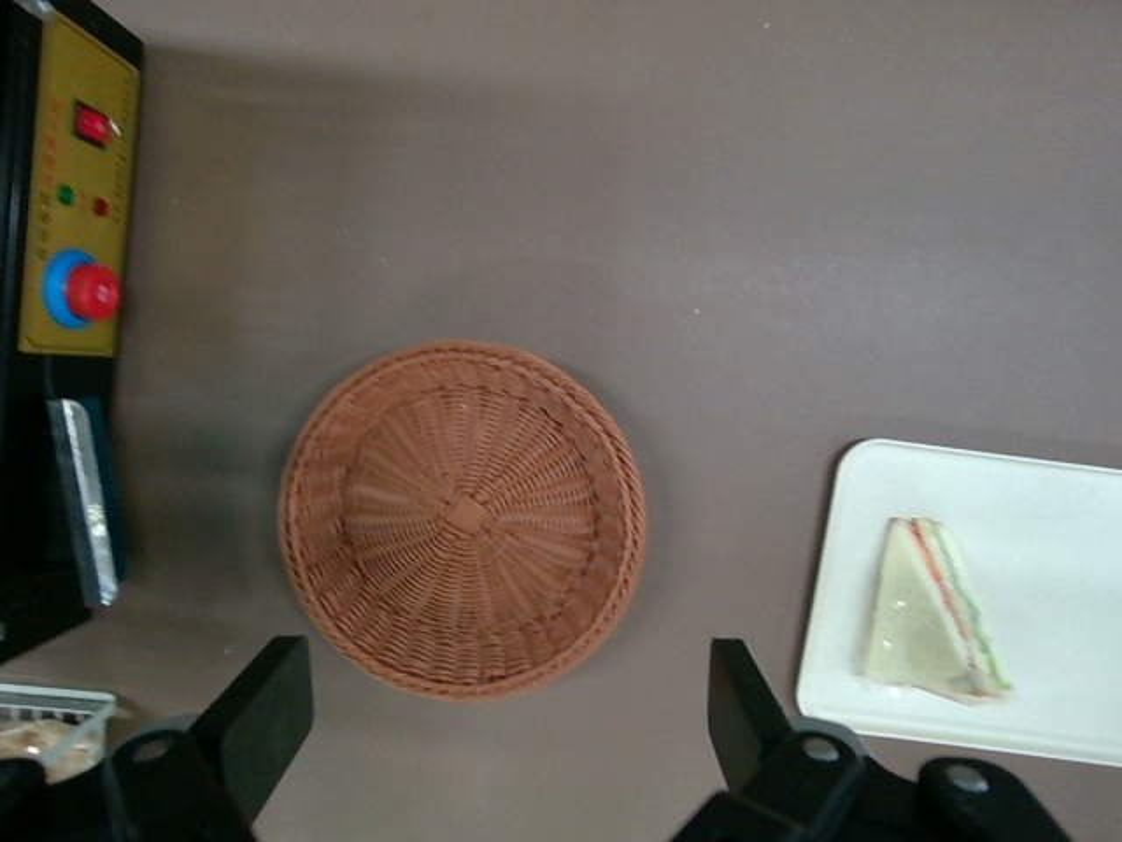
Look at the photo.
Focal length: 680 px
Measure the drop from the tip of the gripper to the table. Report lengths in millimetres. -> 423mm
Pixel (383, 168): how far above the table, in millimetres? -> 0mm
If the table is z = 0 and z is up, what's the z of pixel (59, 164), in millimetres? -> 103mm
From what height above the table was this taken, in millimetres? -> 580mm
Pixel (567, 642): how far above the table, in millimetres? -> 47mm
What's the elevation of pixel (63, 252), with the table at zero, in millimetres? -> 95mm
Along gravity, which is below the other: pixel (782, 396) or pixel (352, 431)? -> pixel (782, 396)
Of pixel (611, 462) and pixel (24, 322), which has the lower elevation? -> pixel (611, 462)
